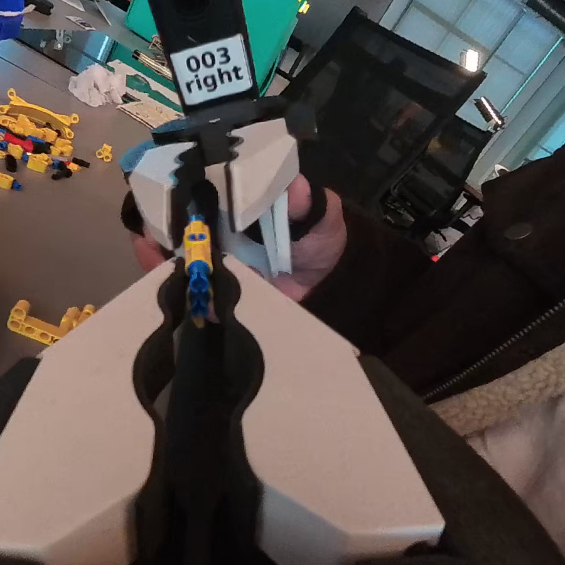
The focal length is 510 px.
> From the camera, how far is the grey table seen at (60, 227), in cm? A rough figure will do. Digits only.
35
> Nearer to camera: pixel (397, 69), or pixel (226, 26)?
pixel (226, 26)
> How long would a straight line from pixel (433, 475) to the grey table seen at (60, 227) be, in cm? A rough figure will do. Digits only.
34
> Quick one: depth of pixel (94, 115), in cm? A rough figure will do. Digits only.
59
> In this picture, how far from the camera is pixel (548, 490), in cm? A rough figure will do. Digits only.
28
